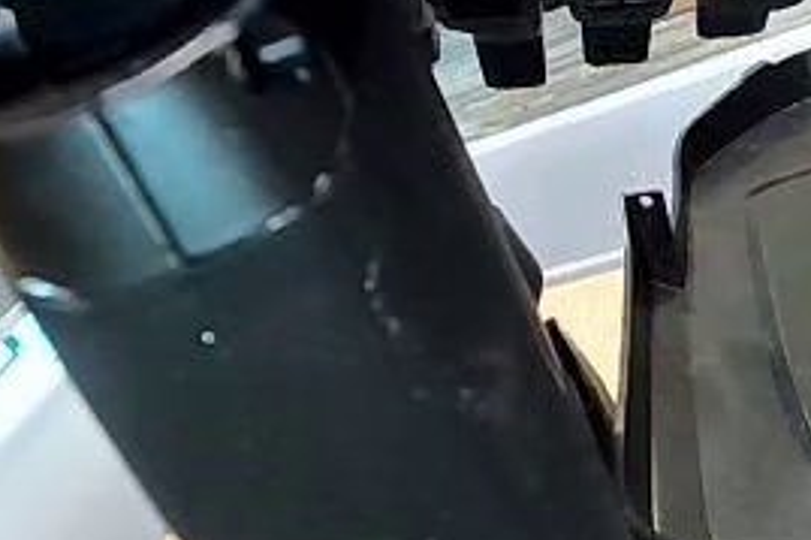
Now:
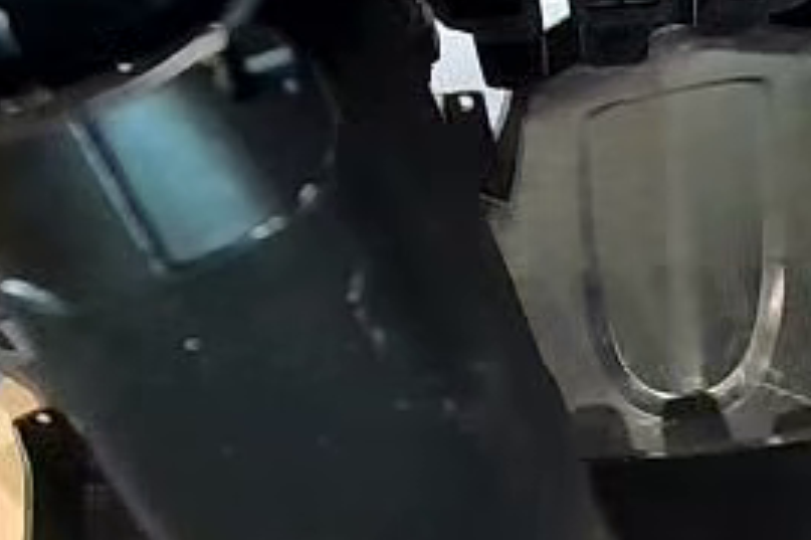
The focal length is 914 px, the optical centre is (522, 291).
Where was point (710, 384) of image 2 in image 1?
out of view
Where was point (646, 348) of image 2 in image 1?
out of view
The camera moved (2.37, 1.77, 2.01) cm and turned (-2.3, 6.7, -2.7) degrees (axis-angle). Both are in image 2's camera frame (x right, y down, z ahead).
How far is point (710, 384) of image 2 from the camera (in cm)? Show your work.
Same point in image 1: out of view, so can't triangulate
Estimated depth ≈ 21.1 cm
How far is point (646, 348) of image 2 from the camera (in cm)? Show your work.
Same point in image 1: out of view, so can't triangulate
Estimated depth ≈ 22.3 cm
